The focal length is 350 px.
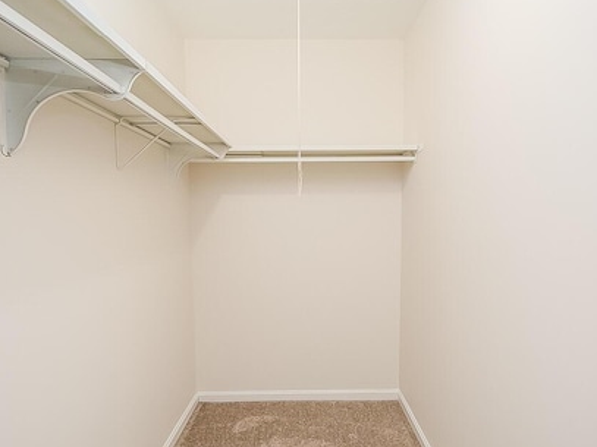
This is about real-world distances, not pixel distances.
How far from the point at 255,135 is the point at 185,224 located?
2.77 ft

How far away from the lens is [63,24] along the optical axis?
33.2 inches

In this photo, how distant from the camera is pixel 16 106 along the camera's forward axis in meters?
1.01

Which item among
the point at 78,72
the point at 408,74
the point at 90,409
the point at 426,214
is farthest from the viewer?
the point at 408,74

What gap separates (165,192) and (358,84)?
1608mm

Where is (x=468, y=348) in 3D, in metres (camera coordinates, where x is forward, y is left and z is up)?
(1.54, -0.76, -0.56)

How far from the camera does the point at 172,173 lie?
88.3 inches

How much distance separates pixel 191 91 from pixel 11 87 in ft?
5.91

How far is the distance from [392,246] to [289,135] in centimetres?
115

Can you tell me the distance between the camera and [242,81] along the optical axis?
2.68 meters

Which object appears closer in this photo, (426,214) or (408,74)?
(426,214)

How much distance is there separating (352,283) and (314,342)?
55cm

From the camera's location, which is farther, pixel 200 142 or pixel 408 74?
pixel 408 74

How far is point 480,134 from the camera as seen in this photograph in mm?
1466

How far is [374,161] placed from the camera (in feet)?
8.26

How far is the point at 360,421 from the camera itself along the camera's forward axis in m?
2.41

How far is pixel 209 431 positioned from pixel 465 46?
2687 millimetres

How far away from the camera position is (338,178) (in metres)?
2.68

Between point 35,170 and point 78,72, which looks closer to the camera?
point 78,72

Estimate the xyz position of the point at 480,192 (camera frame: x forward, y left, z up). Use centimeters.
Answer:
(146, -75, 12)

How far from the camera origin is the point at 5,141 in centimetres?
99

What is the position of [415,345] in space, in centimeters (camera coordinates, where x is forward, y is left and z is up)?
(230, -78, -82)

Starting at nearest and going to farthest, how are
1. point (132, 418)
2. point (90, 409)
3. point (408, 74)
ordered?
point (90, 409) → point (132, 418) → point (408, 74)
